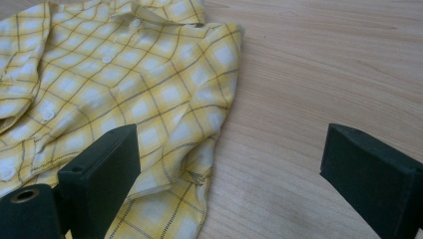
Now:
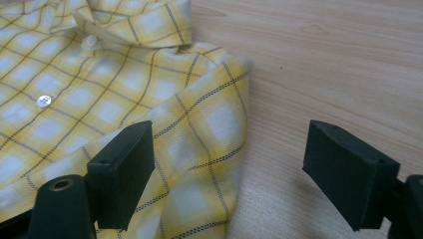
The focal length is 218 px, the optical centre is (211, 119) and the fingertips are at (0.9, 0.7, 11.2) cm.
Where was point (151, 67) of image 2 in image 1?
[178, 36]
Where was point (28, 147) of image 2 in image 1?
[100, 84]
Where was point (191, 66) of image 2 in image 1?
[204, 34]
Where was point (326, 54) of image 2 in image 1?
[295, 27]
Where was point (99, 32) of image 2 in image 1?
[145, 13]
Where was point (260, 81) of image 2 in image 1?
[250, 44]
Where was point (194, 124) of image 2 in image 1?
[208, 58]
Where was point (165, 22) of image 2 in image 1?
[187, 8]
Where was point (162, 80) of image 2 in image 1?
[185, 44]
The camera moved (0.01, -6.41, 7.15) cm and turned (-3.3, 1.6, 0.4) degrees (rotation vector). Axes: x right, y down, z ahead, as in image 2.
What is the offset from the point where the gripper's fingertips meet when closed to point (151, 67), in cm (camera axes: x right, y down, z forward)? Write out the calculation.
Match in image 1: (178, 36)
Lens distortion: small
Without the rotation = (178, 36) rotated by (3.3, -1.6, -0.4) degrees = (170, 21)
Parallax in y = 21 - 67 = -46 px
Pixels from centre = 21 - 119 = -98 px
Depth = (focal length * move down - pixels from centre * move ahead) / parallax = (218 * (-6.41) - (-98) * 7.15) / (-46) = (-1397.38 - (-700.7)) / (-46) = -696.68 / (-46) = 15.1 cm
Right of the camera = (x - centre x) * depth / focal length = (151 - 211) * 15.1 / 218 = -4.2 cm
Down from the camera = (y - centre y) * depth / focal length = (67 - 119) * 15.1 / 218 = -3.6 cm
From the fingertips = (right, down, depth) - fingertips = (-4.2, -3.6, 15.1) - (0.9, 0.7, 11.2) = (-5.1, -4.3, 3.9) cm
If I closed now, would that point be between the fingertips? no
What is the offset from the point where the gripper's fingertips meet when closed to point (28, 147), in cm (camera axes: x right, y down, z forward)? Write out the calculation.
Match in image 1: (100, 84)
Lens distortion: small
Without the rotation = (100, 84) rotated by (3.3, -1.6, -0.4) degrees = (91, 71)
Parallax in y = 71 - 147 = -76 px
Pixels from centre = 71 - 119 = -48 px
Depth = (focal length * move down - pixels from centre * move ahead) / parallax = (218 * (-6.41) - (-48) * 7.15) / (-76) = (-1397.38 - (-343.2)) / (-76) = -1054.18 / (-76) = 13.9 cm
Right of the camera: about -11.8 cm
Down from the camera: about 1.9 cm
From the fingertips = (right, down, depth) - fingertips = (-11.8, 1.9, 13.9) - (0.9, 0.7, 11.2) = (-12.7, 1.2, 2.7) cm
If I closed now, would that point be between the fingertips? no
